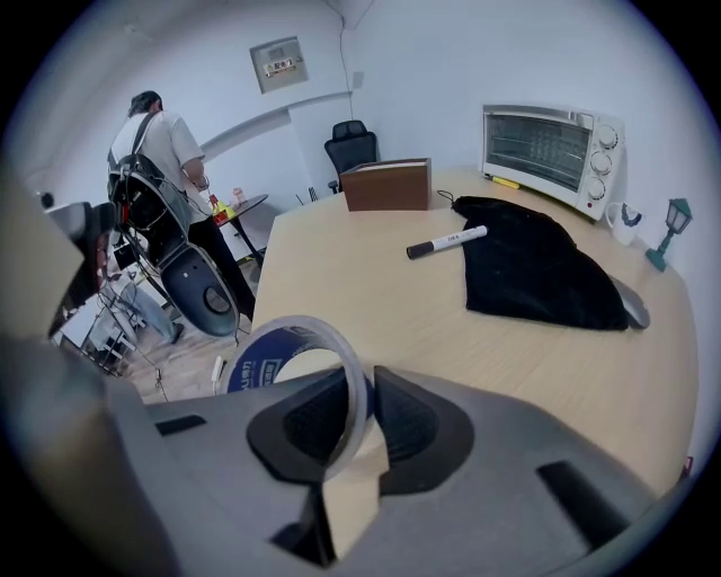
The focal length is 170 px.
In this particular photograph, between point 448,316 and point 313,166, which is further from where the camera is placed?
point 313,166

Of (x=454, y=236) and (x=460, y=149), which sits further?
(x=460, y=149)

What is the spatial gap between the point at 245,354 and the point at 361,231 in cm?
29.0

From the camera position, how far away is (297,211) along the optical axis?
1.811 ft

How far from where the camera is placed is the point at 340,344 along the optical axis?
99 mm

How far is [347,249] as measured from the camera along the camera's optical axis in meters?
0.30

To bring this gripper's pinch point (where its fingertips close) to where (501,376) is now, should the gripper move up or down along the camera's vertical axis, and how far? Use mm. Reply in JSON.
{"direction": "down", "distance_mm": 28}

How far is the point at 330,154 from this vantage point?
1467 mm

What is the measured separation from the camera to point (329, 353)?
0.17 metres

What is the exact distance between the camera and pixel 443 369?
132 millimetres

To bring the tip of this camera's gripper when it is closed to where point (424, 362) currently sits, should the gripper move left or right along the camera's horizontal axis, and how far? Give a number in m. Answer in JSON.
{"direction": "right", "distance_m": 0.064}

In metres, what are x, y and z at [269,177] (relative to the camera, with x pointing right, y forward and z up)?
(-1.007, 1.555, 1.165)

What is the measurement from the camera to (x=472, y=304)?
162 mm

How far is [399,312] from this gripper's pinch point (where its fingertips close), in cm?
9.4

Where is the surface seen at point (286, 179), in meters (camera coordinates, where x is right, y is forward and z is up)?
(-0.833, 1.629, 1.155)

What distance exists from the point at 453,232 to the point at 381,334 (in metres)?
0.22

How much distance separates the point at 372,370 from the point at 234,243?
7.866 ft

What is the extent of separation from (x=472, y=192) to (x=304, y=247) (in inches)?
18.50

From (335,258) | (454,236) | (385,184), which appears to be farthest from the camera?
(385,184)

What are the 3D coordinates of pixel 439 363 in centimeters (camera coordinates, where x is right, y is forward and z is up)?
(7.0, 13.7, -7.2)

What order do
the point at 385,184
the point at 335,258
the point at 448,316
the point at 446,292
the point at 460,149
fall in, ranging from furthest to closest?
1. the point at 460,149
2. the point at 385,184
3. the point at 335,258
4. the point at 446,292
5. the point at 448,316

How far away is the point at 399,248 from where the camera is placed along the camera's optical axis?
26.8 cm

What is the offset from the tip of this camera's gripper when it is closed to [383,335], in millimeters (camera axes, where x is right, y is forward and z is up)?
(30, 63, 0)

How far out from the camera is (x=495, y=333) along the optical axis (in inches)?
5.52

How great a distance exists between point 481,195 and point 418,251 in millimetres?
336

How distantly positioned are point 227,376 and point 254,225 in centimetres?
221.8

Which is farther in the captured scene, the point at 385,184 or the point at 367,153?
the point at 367,153
